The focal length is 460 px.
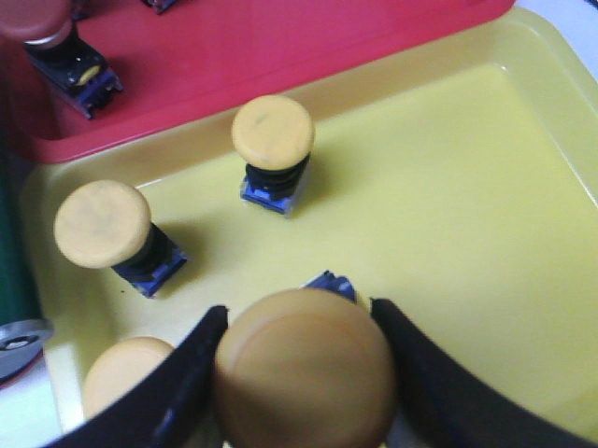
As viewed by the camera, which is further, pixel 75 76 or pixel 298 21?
pixel 298 21

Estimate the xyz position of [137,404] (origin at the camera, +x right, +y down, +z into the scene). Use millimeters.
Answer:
(-25, 31, 74)

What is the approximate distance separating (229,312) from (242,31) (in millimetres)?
189

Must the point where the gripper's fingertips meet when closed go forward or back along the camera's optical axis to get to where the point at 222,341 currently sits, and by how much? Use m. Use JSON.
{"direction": "back", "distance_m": 0.027}

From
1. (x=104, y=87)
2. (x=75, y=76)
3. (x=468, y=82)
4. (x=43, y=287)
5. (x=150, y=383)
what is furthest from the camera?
(x=468, y=82)

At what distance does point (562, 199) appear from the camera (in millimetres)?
277

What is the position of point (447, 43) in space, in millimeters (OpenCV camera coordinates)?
(93, -105, 287)

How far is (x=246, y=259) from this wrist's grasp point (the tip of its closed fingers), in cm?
15.0

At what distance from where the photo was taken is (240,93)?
26.5 centimetres

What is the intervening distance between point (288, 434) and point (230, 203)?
20.4 cm

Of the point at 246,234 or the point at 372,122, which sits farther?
the point at 372,122

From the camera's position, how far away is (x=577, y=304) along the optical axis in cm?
25.5

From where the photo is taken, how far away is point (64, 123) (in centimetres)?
28.8

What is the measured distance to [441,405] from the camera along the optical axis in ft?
0.232

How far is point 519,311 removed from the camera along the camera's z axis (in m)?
0.254

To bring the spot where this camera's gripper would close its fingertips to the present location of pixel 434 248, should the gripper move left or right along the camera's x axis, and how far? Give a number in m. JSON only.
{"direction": "right", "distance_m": 0.076}

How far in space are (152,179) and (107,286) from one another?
6.7cm

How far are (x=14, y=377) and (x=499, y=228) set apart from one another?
277 mm

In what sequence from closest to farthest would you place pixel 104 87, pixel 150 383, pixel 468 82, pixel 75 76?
pixel 150 383
pixel 75 76
pixel 104 87
pixel 468 82

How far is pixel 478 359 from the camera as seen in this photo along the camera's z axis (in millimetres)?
245

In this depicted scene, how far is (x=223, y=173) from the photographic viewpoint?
0.282 meters

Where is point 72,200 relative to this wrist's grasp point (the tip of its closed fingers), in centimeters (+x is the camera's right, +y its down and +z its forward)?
(-9.5, -3.7, 7.5)

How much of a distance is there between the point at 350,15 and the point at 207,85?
111mm

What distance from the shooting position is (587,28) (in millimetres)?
318

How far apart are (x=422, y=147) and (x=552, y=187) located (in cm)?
8.0

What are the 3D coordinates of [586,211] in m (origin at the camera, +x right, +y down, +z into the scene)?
(0.171, -0.001, 0.275)

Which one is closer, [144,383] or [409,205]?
[144,383]
